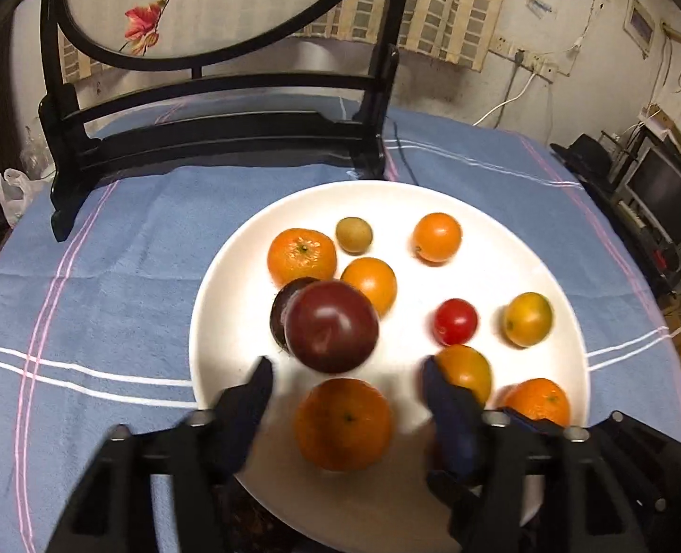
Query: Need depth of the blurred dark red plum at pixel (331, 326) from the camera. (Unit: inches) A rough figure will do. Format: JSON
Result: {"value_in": 4}
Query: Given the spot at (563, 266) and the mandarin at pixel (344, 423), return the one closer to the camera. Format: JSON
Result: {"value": "mandarin at pixel (344, 423)"}
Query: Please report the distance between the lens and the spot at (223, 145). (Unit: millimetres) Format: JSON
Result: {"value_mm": 251}
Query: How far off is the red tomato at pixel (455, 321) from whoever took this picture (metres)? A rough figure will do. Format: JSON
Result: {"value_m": 0.16}
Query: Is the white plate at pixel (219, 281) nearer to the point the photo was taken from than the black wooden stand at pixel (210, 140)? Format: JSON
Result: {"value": true}
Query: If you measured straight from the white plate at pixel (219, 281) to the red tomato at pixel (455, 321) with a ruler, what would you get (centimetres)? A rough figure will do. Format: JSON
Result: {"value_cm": 14}
